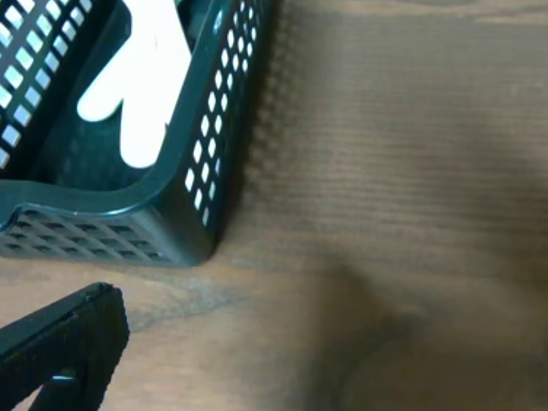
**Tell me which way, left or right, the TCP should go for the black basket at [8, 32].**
left

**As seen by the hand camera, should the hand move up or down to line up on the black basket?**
up

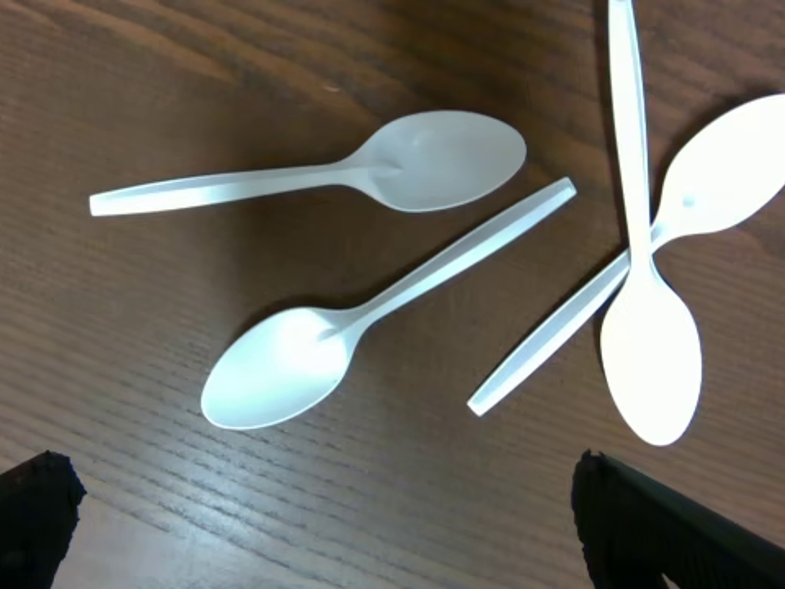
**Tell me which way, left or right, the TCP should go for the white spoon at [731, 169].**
right

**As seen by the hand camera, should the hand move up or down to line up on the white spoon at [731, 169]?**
up

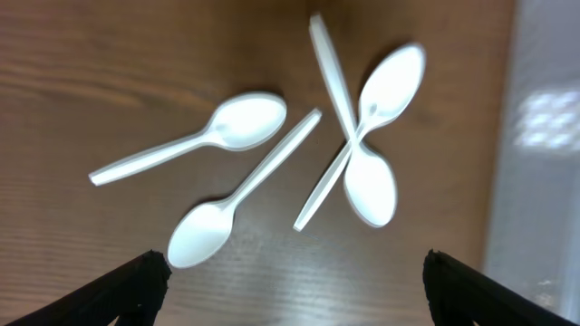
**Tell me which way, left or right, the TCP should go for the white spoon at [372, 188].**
right

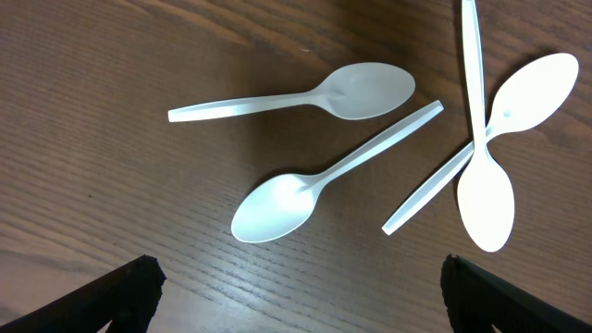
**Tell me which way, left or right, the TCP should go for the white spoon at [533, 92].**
right

